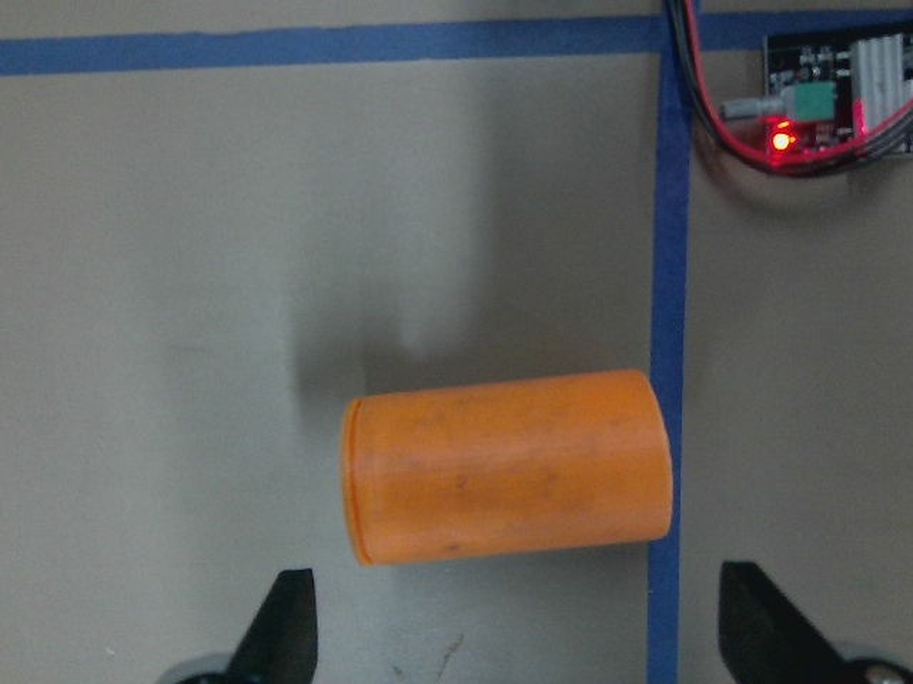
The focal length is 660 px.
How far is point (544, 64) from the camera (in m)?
0.184
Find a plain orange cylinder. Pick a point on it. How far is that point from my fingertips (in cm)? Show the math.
Where the fingertips would meet: pixel (511, 581), depth ≈ 16.0 cm
Plain orange cylinder: pixel (552, 462), depth ≈ 16.0 cm
Ahead = object depth - fingertip depth = 16.0 - 16.0 = 0.0 cm
Right of the fingertips ≈ 1.0 cm
Down from the fingertips ≈ -2.9 cm
Distance = √(ahead² + right² + down²) = √(0.0² + 1.0² + (-2.9)²) = 3.1 cm
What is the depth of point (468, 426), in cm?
16.4
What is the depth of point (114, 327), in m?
0.196
